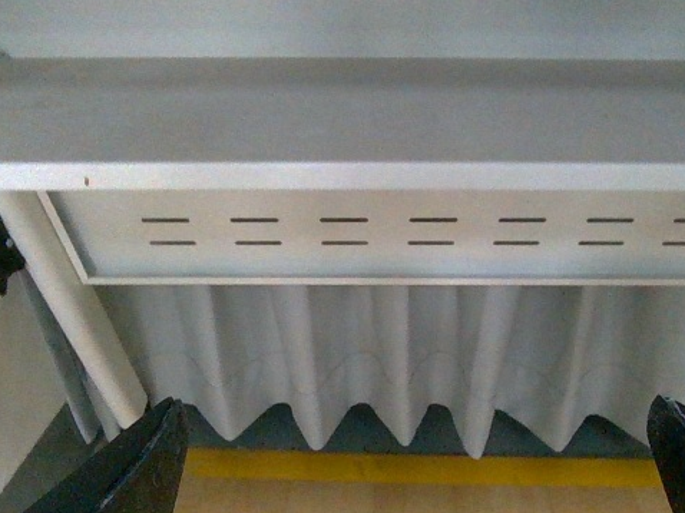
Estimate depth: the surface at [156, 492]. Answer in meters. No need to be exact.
0.09m
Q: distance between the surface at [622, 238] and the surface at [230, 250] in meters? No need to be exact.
0.41m
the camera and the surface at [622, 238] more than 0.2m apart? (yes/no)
yes
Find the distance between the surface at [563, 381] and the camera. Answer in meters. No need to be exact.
0.71m
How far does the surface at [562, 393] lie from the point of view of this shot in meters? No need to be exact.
0.71m
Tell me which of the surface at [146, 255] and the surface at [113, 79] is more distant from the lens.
the surface at [146, 255]
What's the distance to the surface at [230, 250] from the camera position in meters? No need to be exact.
0.60m
